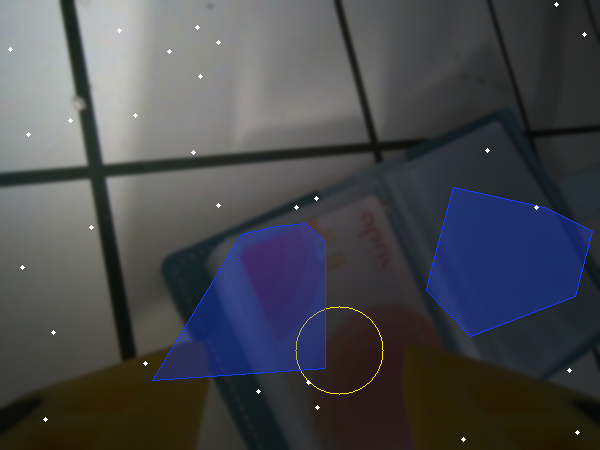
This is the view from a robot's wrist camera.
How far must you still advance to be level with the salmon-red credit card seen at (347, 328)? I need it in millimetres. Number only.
18
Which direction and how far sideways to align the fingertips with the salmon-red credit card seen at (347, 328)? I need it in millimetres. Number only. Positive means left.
-13
